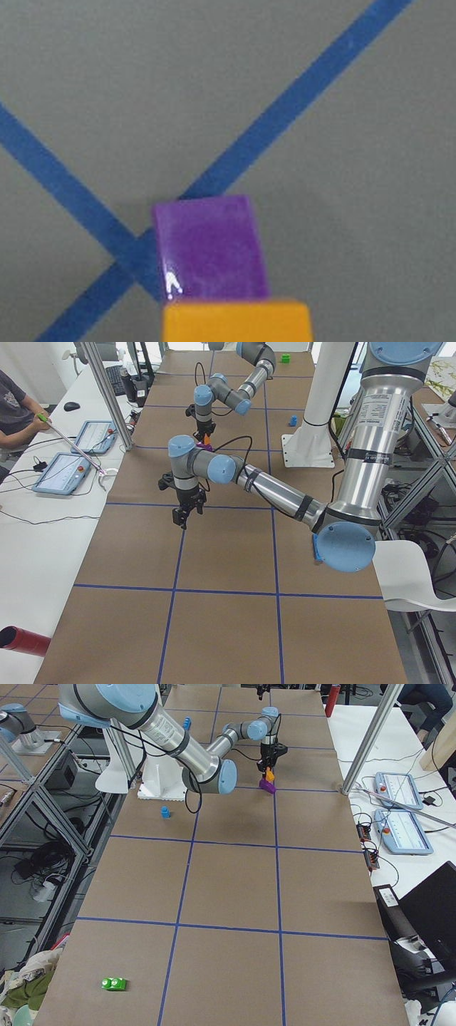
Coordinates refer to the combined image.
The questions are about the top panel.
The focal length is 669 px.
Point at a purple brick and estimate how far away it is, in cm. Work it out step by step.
Position in the image: (212, 245)
Edge pixels: (157, 257), (259, 245)
Size in pixels = sqrt((259 - 157)^2 + (257 - 245)^2) = 103 px
Real size: about 3.1 cm
Distance from the camera = focal length * real size / size in pixels = 669 * 3.1 / 103 = 20.1 cm
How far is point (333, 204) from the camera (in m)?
0.232
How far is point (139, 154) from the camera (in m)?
0.230
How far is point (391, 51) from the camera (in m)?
0.244
